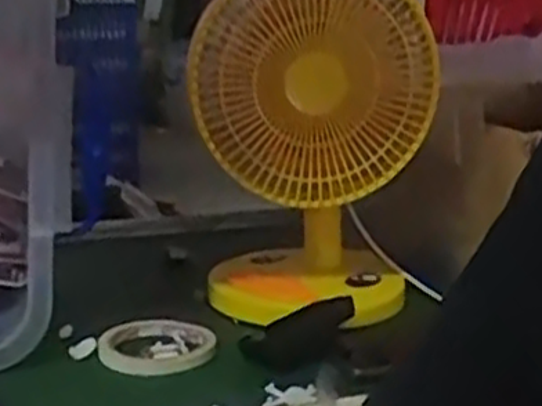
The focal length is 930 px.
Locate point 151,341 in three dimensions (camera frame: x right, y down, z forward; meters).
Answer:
(-0.104, 0.121, 0.802)

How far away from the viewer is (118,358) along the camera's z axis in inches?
30.44

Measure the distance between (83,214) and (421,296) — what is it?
0.33m

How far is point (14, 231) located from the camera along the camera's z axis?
0.89 m

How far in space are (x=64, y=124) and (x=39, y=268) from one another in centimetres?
11.6

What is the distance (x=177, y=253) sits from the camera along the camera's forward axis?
104.3 centimetres

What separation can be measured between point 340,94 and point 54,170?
254mm

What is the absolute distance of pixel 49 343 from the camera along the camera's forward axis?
0.76 m

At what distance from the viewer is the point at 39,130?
702 millimetres

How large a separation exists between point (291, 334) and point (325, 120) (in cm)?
18.9

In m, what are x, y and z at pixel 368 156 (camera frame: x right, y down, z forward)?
(0.087, -0.041, 0.830)

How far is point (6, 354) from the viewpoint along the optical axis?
741mm

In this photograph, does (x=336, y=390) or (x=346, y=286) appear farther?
(x=346, y=286)

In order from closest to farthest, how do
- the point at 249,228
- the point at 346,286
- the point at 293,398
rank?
the point at 293,398
the point at 346,286
the point at 249,228

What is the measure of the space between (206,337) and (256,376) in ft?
0.21

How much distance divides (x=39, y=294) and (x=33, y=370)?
0.07 metres

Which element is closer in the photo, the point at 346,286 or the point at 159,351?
the point at 159,351

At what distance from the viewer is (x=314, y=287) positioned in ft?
3.05

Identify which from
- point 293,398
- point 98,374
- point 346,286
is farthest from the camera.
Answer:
point 346,286

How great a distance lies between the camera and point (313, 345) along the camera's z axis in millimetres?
778

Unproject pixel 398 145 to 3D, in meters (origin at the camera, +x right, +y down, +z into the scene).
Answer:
(0.114, -0.051, 0.835)

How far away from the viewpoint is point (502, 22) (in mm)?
2372

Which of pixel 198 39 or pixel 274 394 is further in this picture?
pixel 198 39
